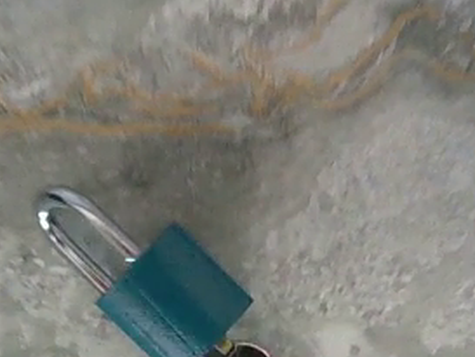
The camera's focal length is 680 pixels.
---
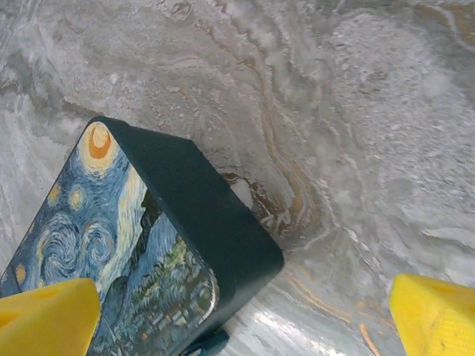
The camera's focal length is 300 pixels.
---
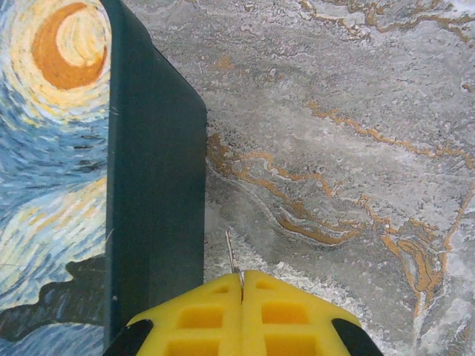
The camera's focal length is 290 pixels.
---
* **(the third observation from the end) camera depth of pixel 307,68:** 0.155 meters
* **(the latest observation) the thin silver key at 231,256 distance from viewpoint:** 0.132 meters
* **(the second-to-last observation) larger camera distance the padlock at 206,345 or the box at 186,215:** the padlock
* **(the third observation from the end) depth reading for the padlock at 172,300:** 0.140 meters
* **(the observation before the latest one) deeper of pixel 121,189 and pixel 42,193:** pixel 42,193
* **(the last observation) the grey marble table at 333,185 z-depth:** 0.127 meters
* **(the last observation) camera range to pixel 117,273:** 0.062 meters
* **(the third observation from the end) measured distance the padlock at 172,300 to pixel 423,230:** 0.060 meters
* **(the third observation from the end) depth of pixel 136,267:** 0.140 meters
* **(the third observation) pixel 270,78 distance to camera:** 0.133 meters
